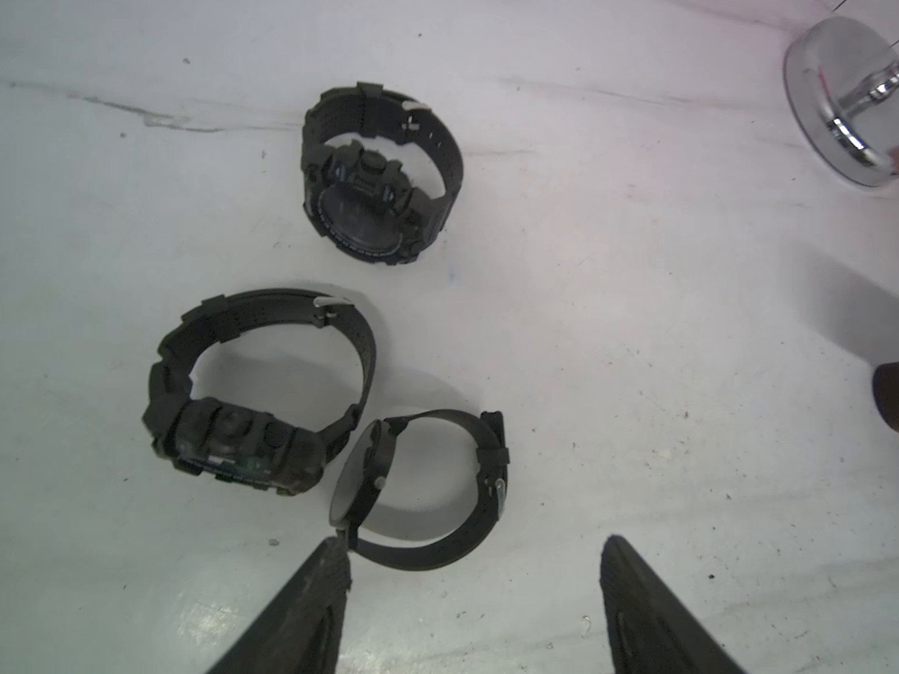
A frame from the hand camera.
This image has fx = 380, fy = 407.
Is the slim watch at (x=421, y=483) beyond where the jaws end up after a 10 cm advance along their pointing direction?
Nope

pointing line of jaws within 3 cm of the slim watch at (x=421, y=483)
Nope

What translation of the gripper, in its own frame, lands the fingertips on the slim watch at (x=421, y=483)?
2.0 cm left, then 4.5 cm down, then 6.4 cm forward

